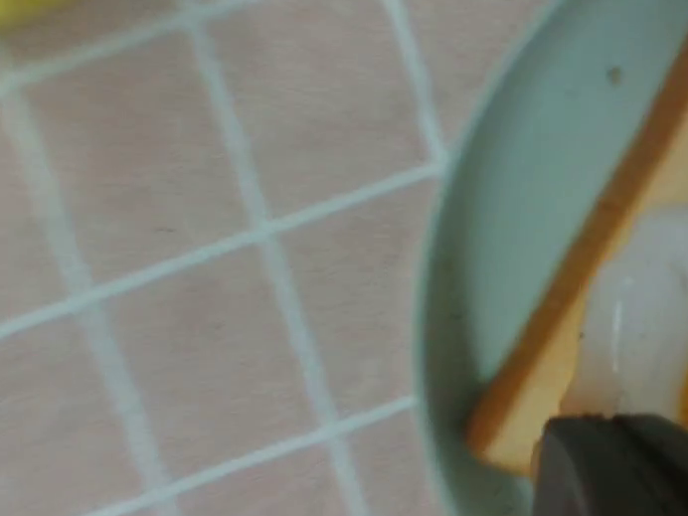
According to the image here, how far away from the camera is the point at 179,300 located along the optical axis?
0.203 m

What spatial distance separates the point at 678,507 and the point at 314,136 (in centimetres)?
12.8

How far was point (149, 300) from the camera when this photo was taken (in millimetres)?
201

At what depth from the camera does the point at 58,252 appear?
19.6 cm

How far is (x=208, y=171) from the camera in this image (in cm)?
20.0

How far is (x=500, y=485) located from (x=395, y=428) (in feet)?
0.088

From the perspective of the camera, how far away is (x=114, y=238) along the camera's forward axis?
19.8cm

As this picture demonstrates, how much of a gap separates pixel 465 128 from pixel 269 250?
2.03 inches

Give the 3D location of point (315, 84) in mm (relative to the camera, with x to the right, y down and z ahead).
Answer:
(-6, -39, 202)

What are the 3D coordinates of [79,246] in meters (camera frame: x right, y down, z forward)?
(-0.059, -0.003, 0.197)

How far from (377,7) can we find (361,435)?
0.098 m

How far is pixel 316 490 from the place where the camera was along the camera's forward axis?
0.214 meters

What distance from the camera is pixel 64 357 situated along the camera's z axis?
0.200m

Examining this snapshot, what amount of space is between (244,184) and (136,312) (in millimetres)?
38

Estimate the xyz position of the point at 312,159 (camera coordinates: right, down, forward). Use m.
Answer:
(-0.007, -0.022, 0.204)

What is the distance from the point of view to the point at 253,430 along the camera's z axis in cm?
21.0

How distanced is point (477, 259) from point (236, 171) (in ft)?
0.193

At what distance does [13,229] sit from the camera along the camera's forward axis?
0.636ft
